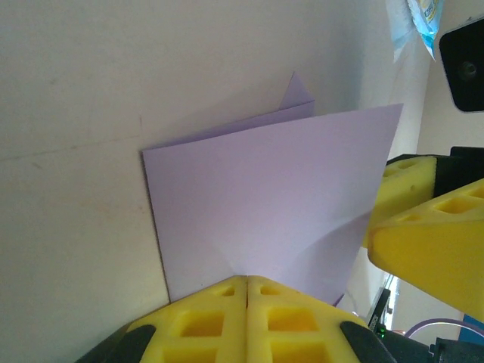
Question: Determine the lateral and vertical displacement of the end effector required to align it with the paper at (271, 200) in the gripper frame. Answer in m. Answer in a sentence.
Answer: The in-plane displacement from the gripper axis to the paper at (271, 200) amounts to 0.008 m right and 0.022 m up.

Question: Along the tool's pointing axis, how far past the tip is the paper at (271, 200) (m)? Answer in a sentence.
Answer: Along the tool axis, the paper at (271, 200) sits beyond the tool tip by 0.019 m.

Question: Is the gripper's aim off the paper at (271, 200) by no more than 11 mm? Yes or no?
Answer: No.

